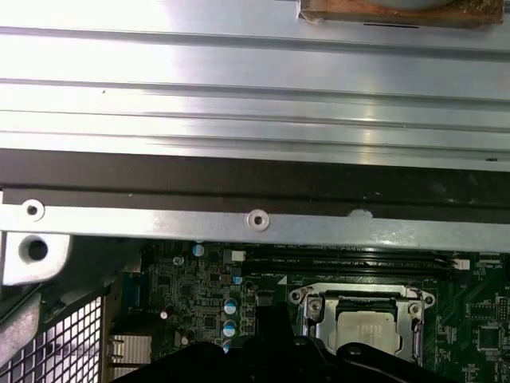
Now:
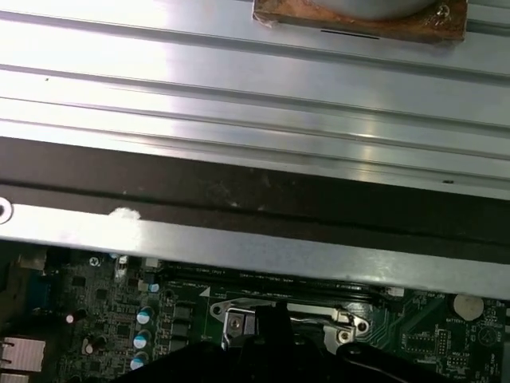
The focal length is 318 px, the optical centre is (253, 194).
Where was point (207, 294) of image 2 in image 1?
[285, 282]
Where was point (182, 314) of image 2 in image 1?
[264, 303]
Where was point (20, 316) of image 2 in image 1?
[119, 316]
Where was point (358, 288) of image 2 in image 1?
[424, 264]
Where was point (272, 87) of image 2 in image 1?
[321, 82]
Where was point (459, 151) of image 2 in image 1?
[500, 129]
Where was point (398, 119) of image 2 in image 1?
[441, 103]
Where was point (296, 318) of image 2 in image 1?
[368, 297]
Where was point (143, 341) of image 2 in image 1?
[232, 330]
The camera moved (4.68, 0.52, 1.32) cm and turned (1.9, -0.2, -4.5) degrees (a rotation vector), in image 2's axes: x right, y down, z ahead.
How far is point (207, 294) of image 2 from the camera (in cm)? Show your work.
Match in image 1: (285, 282)
Lens distortion: small
Corrected for the turn = (285, 282) rotated by (-1.9, 0.2, 4.5) degrees = (279, 296)
Parallax in x = 279 - 207 = 72 px
Pixels from centre = 279 - 253 = 26 px
Depth = (focal length * move right - pixels from centre * move ahead) / parallax = (318 * 4.68 - 26 * 1.32) / 72 = (1488.24 - 34.32) / 72 = 1453.92 / 72 = 20.2 cm
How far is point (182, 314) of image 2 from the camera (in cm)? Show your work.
Match in image 1: (264, 303)
Lens distortion: small
Corrected for the turn = (264, 303) rotated by (-1.9, 0.2, 4.5) degrees = (256, 316)
Parallax in x = 256 - 182 = 74 px
Pixels from centre = 256 - 253 = 3 px
Depth = (focal length * move right - pixels from centre * move ahead) / parallax = (318 * 4.68 - 3 * 1.32) / 74 = (1488.24 - 3.96) / 74 = 1484.28 / 74 = 20.1 cm
